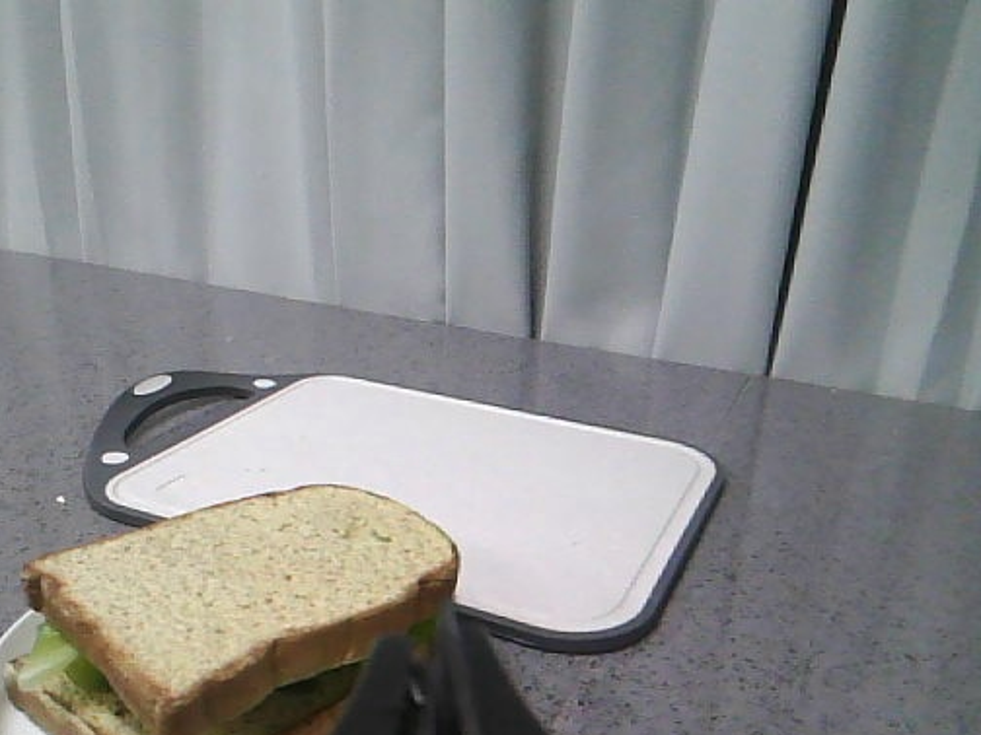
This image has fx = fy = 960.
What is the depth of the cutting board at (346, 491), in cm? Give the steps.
Real span: about 35.3 cm
Edges: (91, 441), (683, 559)
Apparent span = sqrt((683 - 91)^2 + (559 - 441)^2) = 604 px
Distance from the camera = focal length * real span / apparent span = 960 * 35.3 / 604 = 56.1 cm
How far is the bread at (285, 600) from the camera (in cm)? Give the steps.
Real span: about 13.7 cm
Edges: (88, 658), (456, 550)
Apparent span = sqrt((456 - 88)^2 + (658 - 550)^2) = 384 px
Distance from the camera = focal length * real span / apparent span = 960 * 13.7 / 384 = 34.2 cm
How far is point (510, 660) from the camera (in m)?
0.410
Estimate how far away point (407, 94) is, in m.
0.805
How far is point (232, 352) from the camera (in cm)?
78.0
